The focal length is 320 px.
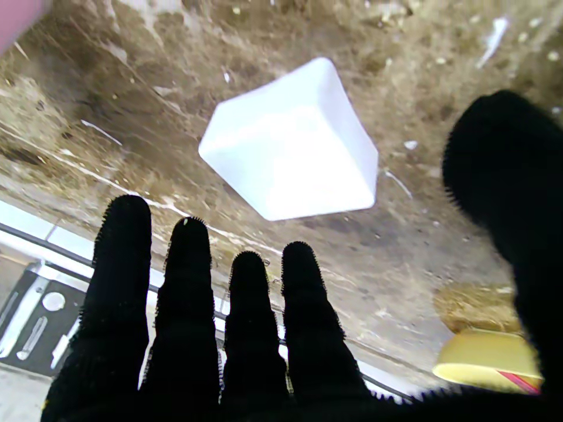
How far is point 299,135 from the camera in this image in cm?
11.4

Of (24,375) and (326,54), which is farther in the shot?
(24,375)

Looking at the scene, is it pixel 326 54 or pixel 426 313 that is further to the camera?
pixel 426 313

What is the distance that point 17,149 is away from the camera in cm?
22.6

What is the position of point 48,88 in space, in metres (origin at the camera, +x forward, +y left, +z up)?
(0.165, 0.128, 0.068)

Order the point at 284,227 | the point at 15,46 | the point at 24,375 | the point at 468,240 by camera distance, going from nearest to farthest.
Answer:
1. the point at 15,46
2. the point at 468,240
3. the point at 284,227
4. the point at 24,375

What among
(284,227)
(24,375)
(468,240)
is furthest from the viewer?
(24,375)

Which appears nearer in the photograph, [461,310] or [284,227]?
[284,227]

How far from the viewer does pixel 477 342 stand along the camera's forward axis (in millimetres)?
305

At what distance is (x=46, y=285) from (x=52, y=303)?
0.022 m

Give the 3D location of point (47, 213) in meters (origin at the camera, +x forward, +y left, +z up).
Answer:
(0.326, 0.254, -0.003)

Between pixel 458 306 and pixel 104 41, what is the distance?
31.9cm

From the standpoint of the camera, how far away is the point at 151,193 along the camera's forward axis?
23.7 cm

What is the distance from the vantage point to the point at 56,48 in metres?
0.141

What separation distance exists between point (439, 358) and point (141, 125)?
33.4 cm

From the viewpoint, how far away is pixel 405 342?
16.60 inches

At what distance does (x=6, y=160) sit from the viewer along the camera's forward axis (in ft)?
0.806

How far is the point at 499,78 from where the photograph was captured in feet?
0.380

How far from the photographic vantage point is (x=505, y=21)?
3.99 inches

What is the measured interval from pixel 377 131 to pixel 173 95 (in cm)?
9.8

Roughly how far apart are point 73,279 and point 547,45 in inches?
16.66

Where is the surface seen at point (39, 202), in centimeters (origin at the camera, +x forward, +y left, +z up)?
(30.5, 24.6, 0.9)

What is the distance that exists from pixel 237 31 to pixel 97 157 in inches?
5.90
